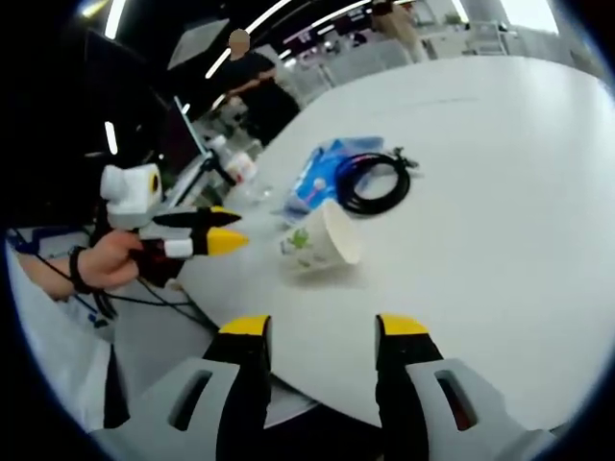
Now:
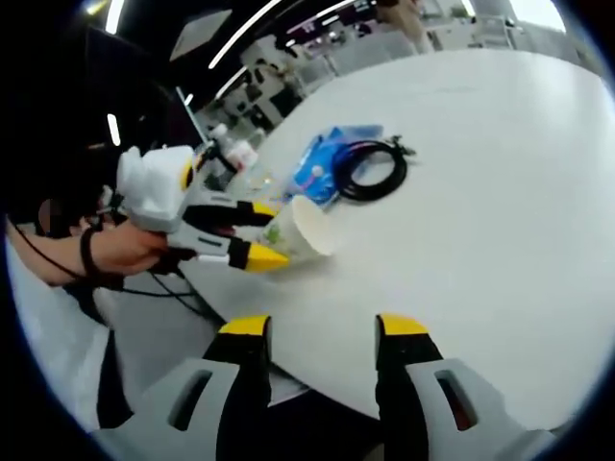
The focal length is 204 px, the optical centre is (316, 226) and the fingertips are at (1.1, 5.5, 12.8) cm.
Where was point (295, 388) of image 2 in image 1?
[302, 404]
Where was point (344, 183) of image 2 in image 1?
[347, 197]
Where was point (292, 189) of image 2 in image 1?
[294, 202]
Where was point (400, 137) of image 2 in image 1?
[402, 149]
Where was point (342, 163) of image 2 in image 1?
[345, 176]
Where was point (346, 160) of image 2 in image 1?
[349, 173]
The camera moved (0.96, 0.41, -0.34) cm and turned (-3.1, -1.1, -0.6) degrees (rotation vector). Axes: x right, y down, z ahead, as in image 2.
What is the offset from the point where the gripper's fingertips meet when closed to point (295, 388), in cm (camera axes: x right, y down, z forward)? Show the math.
Match in image 1: (302, 404)
Lens distortion: too large to triangulate
Depth by eye: about 15.2 cm
Right of the camera: about -2.0 cm
Down from the camera: about 15.9 cm
From the fingertips = (right, down, depth) - fingertips = (-2.0, 15.9, 15.2) - (1.1, 5.5, 12.8) = (-3.1, 10.4, 2.4) cm
Between the fingers? no
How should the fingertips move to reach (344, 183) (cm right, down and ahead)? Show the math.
Match in image 1: (347, 197)
Lens distortion: small
Corrected for the turn = (347, 197) rotated by (3.1, 1.1, 0.6) degrees = (352, 186)
Disparity in x = 352 - 344 = 8 px, too small to triangulate
Depth by eye: about 27.4 cm
Right of the camera = (x - centre x) * depth / focal length = (344 - 316) * 27.4 / 204 = 3.8 cm
Down from the camera = (y - centre y) * depth / focal length = (183 - 226) * 27.4 / 204 = -5.8 cm
From the fingertips = (right, down, depth) - fingertips = (3.8, -5.8, 27.4) - (1.1, 5.5, 12.8) = (2.7, -11.3, 14.6) cm
Between the fingers? no
